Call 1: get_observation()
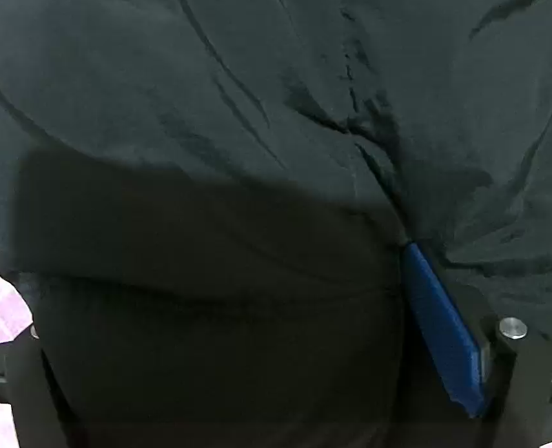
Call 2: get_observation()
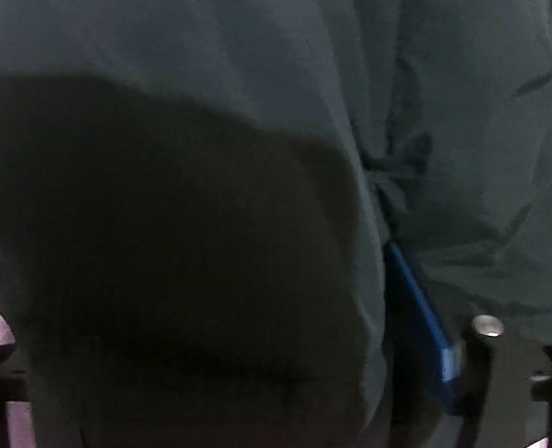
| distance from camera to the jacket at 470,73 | 12 cm. |
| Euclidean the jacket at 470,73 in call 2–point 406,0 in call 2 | 3 cm. |
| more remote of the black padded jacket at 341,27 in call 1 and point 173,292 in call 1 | The black padded jacket at 341,27 in call 1. |
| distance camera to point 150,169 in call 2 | 6 cm. |
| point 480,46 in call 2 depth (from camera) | 12 cm. |
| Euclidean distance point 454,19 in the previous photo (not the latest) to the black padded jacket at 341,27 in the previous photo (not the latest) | 4 cm. |
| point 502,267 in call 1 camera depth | 13 cm. |
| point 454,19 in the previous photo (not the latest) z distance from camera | 12 cm. |
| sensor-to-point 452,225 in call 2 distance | 12 cm. |
